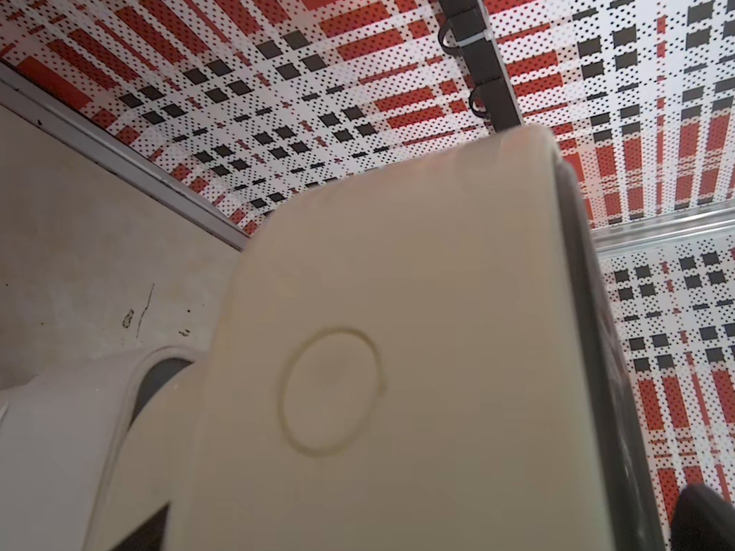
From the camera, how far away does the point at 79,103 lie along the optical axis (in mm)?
612

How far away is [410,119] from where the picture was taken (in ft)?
1.87

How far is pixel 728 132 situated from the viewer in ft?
1.72

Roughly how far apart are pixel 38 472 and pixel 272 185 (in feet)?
1.94

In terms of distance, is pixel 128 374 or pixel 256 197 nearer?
pixel 128 374

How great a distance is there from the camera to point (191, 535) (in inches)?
2.88

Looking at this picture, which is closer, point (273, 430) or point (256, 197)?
point (273, 430)

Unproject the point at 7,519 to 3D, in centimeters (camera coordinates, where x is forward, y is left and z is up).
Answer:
(17.2, 10.9, -7.0)

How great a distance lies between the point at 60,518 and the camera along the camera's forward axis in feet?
0.53

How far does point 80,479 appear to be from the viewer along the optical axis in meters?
0.16

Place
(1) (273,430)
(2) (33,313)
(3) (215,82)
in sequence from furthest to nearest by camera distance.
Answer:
(3) (215,82) > (2) (33,313) > (1) (273,430)

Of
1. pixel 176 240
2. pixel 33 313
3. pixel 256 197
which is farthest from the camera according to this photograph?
pixel 256 197

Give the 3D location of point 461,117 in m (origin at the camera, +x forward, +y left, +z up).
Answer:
(0.553, -0.116, 0.179)

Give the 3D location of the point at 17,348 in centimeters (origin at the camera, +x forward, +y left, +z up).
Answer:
(49.9, 31.5, -6.0)

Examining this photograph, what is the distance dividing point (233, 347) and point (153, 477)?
8.8cm

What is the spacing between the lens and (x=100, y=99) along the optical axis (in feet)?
1.99

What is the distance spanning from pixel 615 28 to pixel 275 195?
52.1cm

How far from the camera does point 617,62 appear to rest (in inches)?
17.66

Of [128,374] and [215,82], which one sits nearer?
[128,374]

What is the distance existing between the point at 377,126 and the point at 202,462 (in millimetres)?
553

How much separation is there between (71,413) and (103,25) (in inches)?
18.21

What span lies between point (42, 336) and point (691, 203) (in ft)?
2.75

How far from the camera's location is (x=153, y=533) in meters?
0.09
